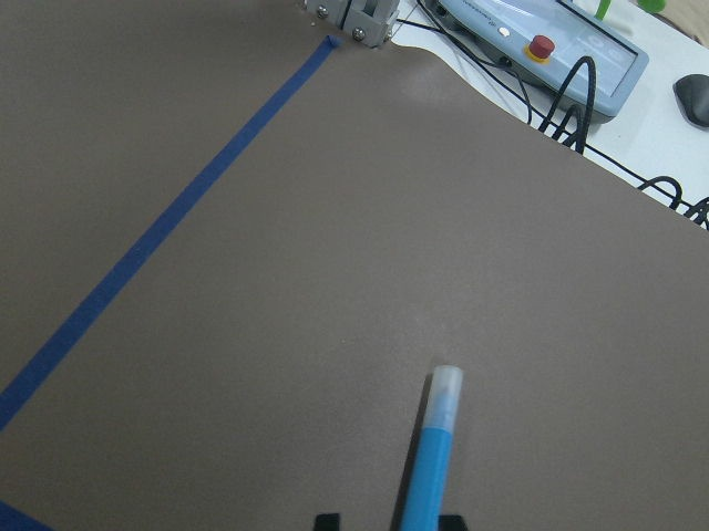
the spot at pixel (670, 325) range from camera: 0.361 m.
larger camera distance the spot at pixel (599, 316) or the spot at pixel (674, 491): The spot at pixel (599, 316).
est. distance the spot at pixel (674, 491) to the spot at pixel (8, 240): 0.375 m.
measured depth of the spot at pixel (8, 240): 0.242 m.
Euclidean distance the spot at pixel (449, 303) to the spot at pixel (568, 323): 0.086 m.
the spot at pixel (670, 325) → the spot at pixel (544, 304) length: 0.105 m.
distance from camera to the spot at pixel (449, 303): 0.308 m.
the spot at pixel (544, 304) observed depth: 0.333 m.
